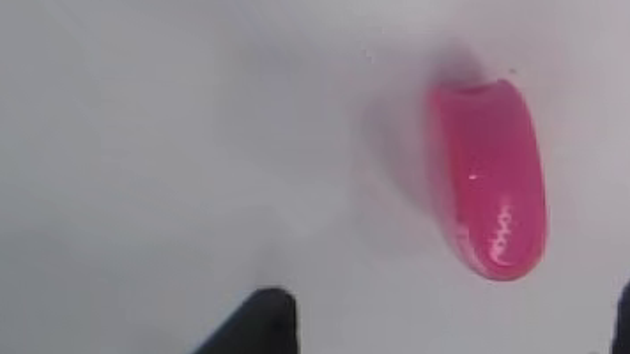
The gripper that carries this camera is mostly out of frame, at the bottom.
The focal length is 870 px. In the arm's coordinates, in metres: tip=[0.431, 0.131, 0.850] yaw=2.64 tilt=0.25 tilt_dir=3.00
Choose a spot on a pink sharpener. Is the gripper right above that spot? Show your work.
Pink sharpener: pixel (489, 197)
Going straight down, the gripper lands at: (367, 159)
Error right in the image: about 0.019 m
Error up in the image: about 0.003 m
Image right, in the arm's axes = (cos(yaw), sin(yaw)) = (cos(2.64), sin(2.64)) = (-0.877, 0.481)
Image up, in the arm's axes = (-sin(yaw), cos(yaw)) = (-0.481, -0.877)
Move = error right * image right + error up * image up = 0.019 * (-0.877, 0.481) + 0.003 * (-0.481, -0.877) = (-0.018, 0.007) m
Goal = tip + move = (0.431, 0.131) + (-0.018, 0.007) = (0.413, 0.138) m
Length of the move = sqrt((-0.018)^2 + 0.007^2) = 0.019 m
Lined up (within 0.02 m)? 0.019 < 0.02, so yes
